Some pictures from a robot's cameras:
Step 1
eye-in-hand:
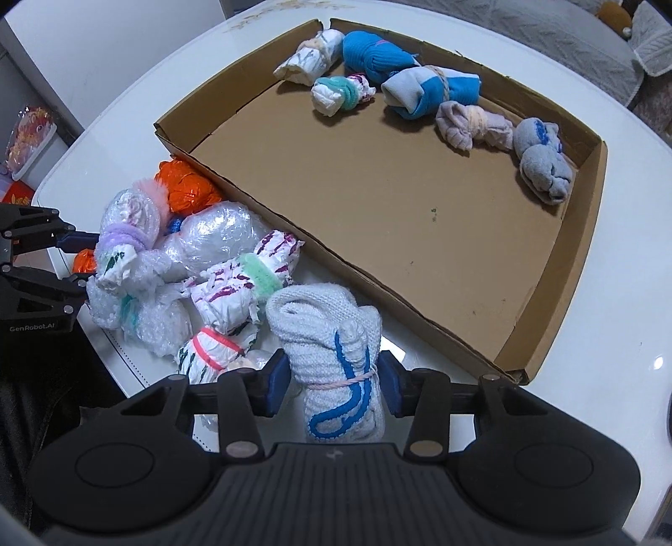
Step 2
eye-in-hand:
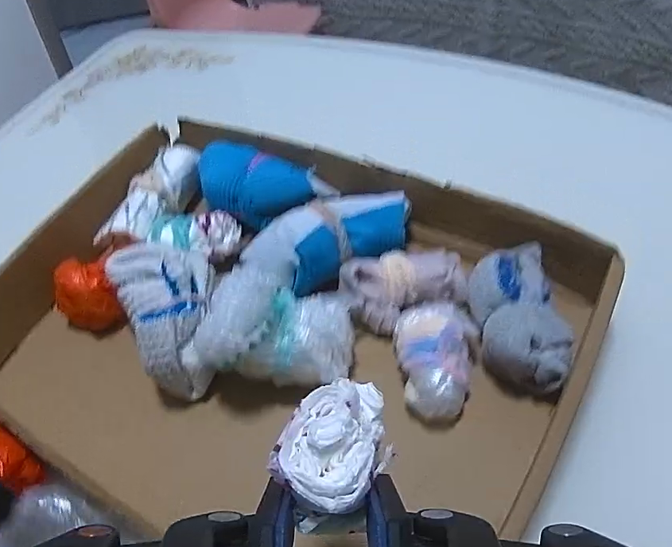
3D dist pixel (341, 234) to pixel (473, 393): 10 cm
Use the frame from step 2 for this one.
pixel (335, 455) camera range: 12 cm
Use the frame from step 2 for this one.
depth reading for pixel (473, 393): 26 cm
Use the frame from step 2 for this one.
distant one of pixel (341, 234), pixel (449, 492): pixel (341, 234)
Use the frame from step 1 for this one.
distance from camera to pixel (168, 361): 18 cm
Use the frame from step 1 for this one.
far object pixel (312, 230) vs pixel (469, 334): pixel (312, 230)
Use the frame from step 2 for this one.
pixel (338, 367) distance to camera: 25 cm
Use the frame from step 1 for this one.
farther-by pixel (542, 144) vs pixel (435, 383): 8 cm
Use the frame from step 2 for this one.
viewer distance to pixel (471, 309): 27 cm
